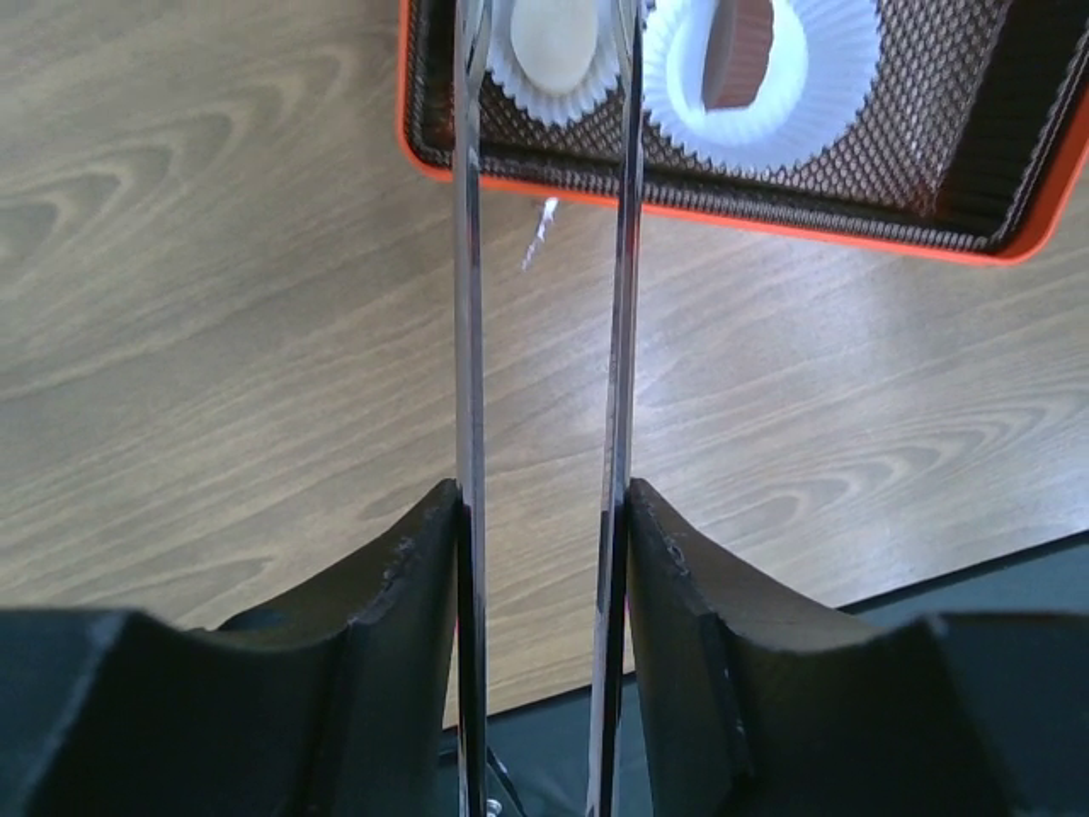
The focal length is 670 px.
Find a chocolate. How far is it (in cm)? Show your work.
Location: (739, 43)
Edge pixels: (707, 51), (768, 58)
Size in the image = sqrt((768 - 707)**2 + (58 - 51)**2) = 61 px
Physical size ~ 2.0 cm
Depth = focal length * physical size / size in the image = 670 * 2.0 / 61 = 22.0 cm
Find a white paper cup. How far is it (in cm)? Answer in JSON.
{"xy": [826, 50], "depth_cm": 20.6}
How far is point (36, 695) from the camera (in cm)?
3.2
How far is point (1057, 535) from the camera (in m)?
0.313
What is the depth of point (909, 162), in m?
0.235
